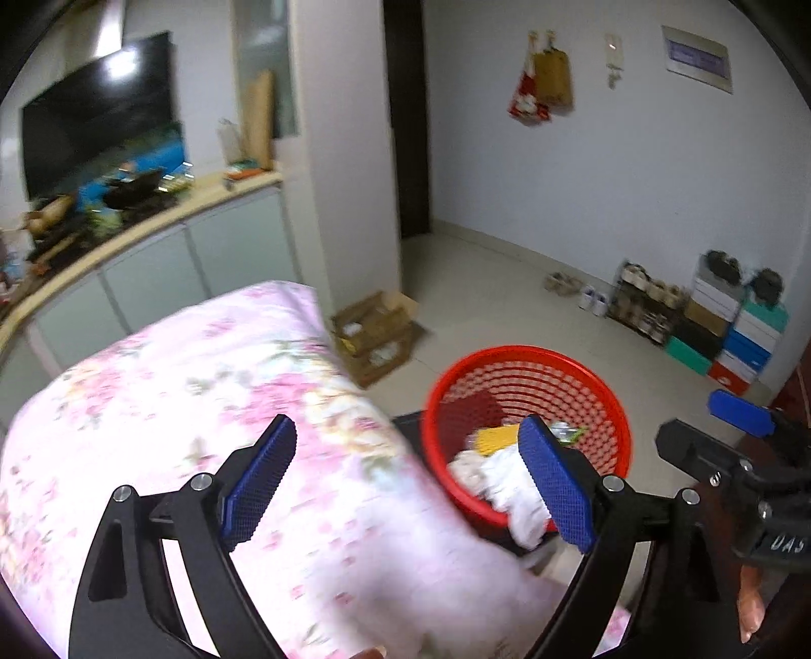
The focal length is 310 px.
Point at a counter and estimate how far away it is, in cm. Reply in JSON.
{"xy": [152, 223], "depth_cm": 73.0}
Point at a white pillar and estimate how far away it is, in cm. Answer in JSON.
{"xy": [345, 152], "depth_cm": 83.6}
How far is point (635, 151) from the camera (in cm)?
105.5
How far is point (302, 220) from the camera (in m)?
0.982
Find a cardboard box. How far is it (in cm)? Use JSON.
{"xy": [375, 330], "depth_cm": 109.1}
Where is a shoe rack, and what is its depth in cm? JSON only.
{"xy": [649, 304], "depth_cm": 122.9}
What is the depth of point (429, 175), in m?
2.155
